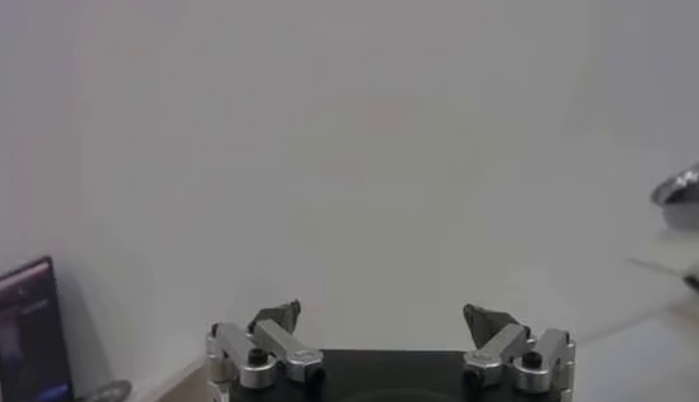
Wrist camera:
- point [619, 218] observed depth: 0.589 metres.
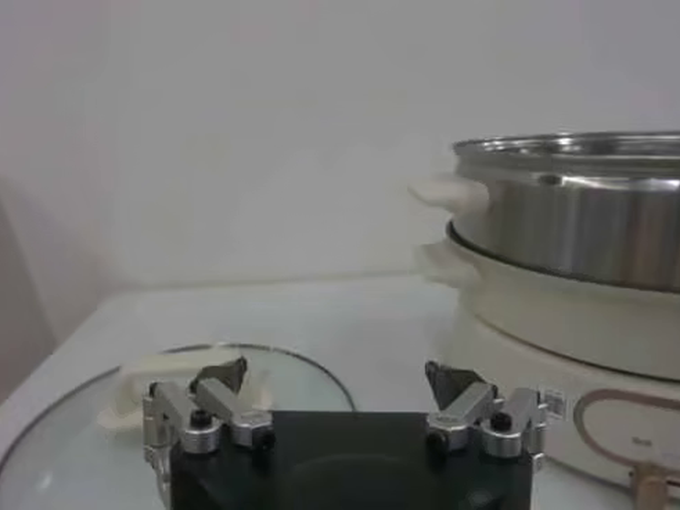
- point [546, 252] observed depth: 0.301 metres.
